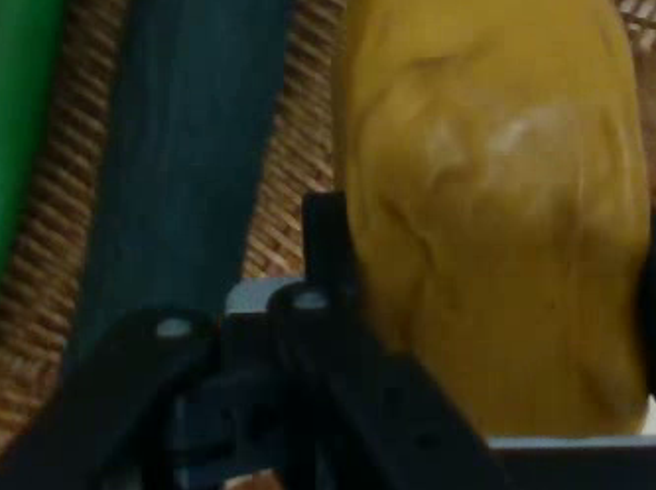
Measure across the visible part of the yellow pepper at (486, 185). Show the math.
True size ≈ 4.2 cm
Opposite edges: (348, 196), (644, 173)
Size in the image = √((644 - 348)² + (196 - 173)²) = 297 px
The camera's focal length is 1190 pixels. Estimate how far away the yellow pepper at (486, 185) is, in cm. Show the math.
Distance from the camera = focal length · true size / size in the image = 1190 · 4.2 / 297 = 16.8 cm
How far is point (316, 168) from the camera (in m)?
0.308
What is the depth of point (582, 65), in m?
0.168
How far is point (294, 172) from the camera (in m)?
0.307
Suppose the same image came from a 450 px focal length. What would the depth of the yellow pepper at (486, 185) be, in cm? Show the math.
Distance from the camera = focal length · true size / size in the image = 450 · 4.2 / 297 = 6.4 cm
